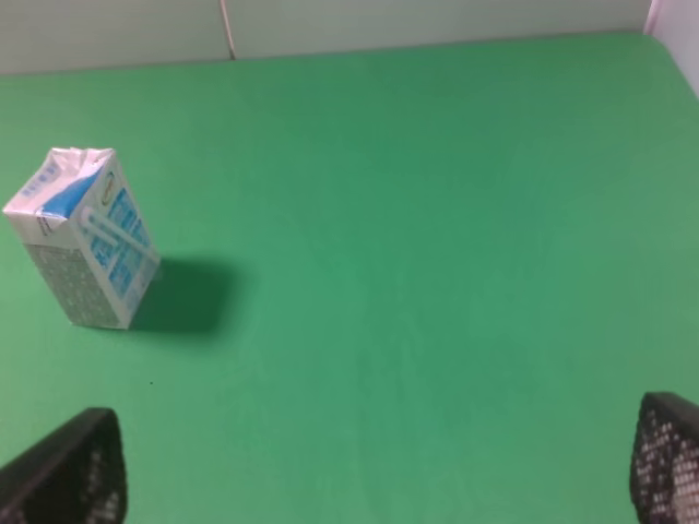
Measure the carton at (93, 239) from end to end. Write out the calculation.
True size ~ 11.3 cm
Edge pixels: (45, 159), (136, 311)
Size in pixels = sqrt((136 - 45)**2 + (311 - 159)**2) = 177 px
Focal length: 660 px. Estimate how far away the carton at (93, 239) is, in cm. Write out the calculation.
Depth = focal length * true size / size in pixels = 660 * 11.3 / 177 = 42.1 cm
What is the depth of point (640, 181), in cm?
52.0
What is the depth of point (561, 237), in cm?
48.5
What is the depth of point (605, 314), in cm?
43.8
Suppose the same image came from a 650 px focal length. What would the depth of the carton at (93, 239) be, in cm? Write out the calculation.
Depth = focal length * true size / size in pixels = 650 * 11.3 / 177 = 41.5 cm
